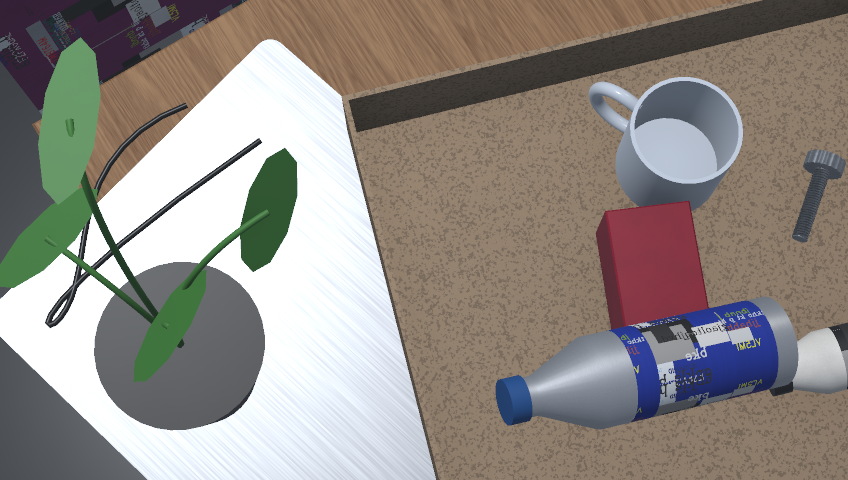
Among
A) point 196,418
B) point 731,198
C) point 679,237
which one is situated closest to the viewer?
point 196,418

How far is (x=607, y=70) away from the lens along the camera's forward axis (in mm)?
1090

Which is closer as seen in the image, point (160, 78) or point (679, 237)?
point (679, 237)

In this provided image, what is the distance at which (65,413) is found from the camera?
170.7 centimetres

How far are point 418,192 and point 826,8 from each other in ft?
1.10

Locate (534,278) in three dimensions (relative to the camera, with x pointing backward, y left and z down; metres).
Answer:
(-1.052, -0.081, 0.028)

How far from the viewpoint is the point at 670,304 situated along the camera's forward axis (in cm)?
98.3

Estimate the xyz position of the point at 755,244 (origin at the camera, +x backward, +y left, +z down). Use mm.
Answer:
(-1058, -244, 3)

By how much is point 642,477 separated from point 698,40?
1.074ft

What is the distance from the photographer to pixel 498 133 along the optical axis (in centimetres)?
108.1

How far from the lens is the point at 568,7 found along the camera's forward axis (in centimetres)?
111.2

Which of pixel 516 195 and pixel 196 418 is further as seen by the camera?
pixel 516 195

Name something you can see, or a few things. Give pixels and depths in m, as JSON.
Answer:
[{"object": "bottle", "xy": [821, 362], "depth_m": 0.989}, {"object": "block", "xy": [650, 263], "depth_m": 0.991}]

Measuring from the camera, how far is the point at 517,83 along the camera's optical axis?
1.07 metres

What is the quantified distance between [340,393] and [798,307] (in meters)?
0.34

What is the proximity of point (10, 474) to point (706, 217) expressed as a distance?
979mm

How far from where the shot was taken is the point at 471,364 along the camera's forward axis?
1.04 m

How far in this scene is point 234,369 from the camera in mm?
937
